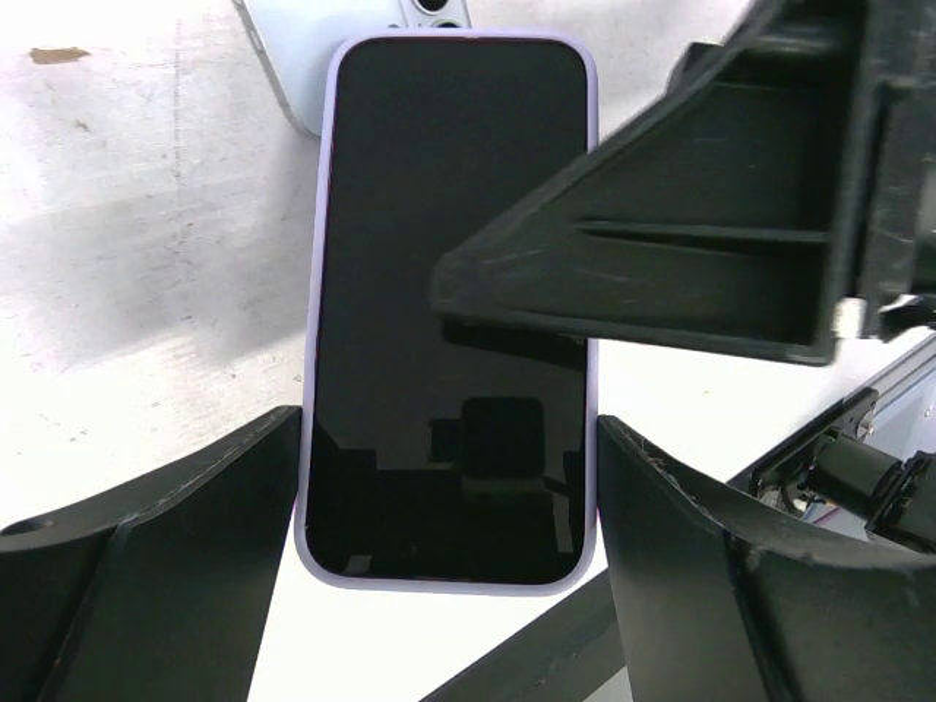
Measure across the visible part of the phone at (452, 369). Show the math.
Real size: about 14.6 cm
Opposite edges: (443, 591), (467, 32)
Apparent size = sqrt((467 - 443)^2 + (591 - 32)^2) = 560 px
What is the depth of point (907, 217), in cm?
11.3
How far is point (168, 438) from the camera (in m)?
0.194
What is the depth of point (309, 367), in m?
0.144
